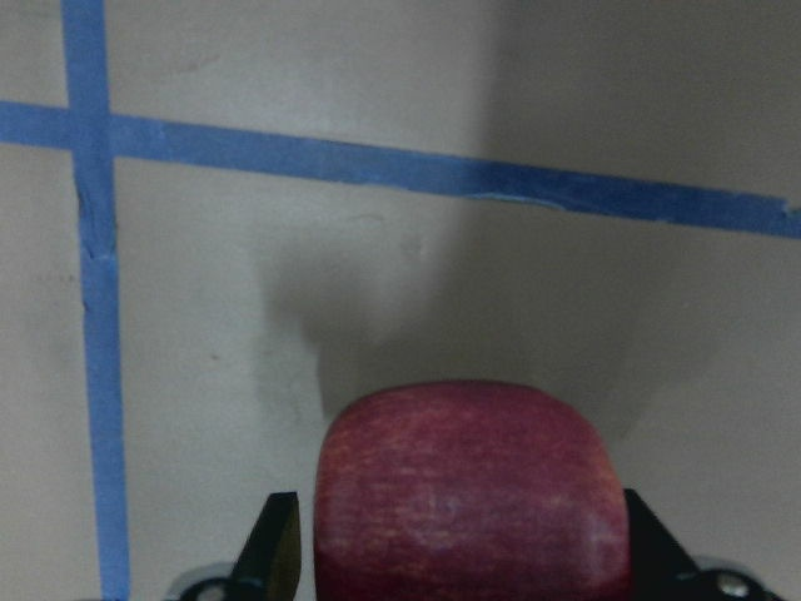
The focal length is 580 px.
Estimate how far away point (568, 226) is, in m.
0.152
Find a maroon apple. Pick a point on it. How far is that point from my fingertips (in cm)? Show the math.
Where the fingertips would meet: pixel (448, 511), depth ≈ 16.0 cm
Maroon apple: pixel (466, 491), depth ≈ 11.3 cm
Ahead = object depth − fingertip depth = 11.3 − 16.0 = -4.7 cm
Right of the fingertips ≈ 0.0 cm
Down from the fingertips ≈ -2.1 cm
Straight-line distance = √(ahead² + right² + down²) = √((-4.7)² + 0.0² + (-2.1)²) = 5.1 cm
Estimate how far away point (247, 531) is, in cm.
18.7
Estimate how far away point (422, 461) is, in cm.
11.4
